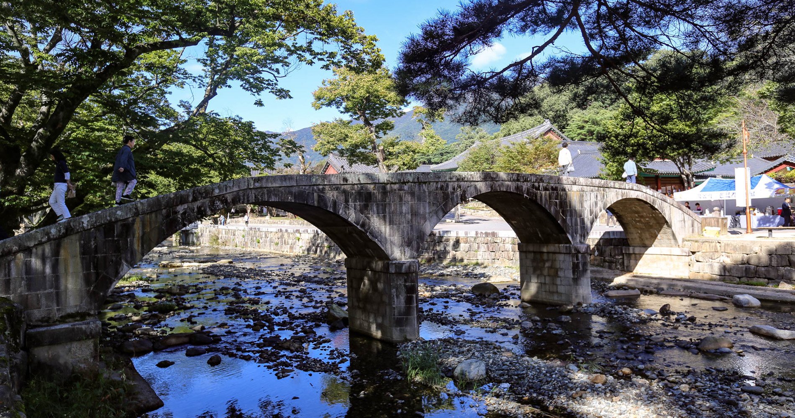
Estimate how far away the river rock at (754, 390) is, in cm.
859.4
